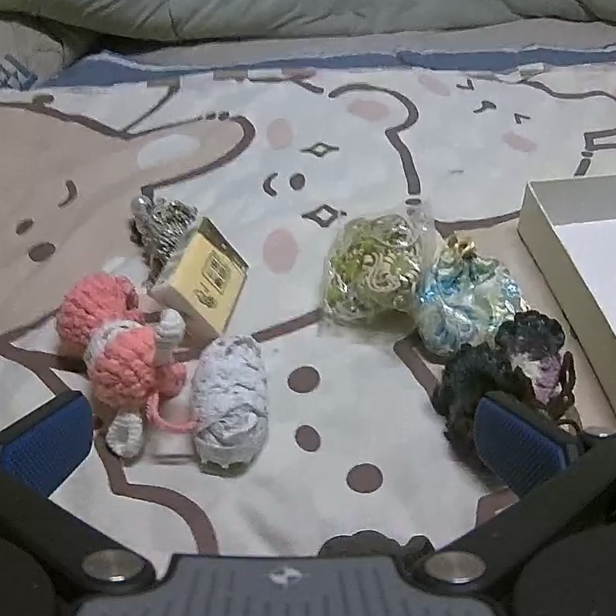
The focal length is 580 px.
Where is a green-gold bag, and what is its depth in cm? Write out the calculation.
Pixel: (373, 266)
Opposite edges: (324, 275), (435, 249)
Span in the image = √((435 − 324)² + (275 − 249)²) = 114 px
Physical span ≈ 8.2 cm
Distance = focal length × physical span / span in the image = 580 × 8.2 / 114 = 41.7 cm
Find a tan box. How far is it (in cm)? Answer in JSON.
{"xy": [204, 280], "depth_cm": 39.7}
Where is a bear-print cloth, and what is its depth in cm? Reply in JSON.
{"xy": [363, 154], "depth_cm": 55.7}
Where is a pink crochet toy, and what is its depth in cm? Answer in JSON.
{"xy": [123, 340], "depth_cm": 32.9}
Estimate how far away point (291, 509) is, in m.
0.304
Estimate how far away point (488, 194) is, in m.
0.512
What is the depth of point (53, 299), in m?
0.431
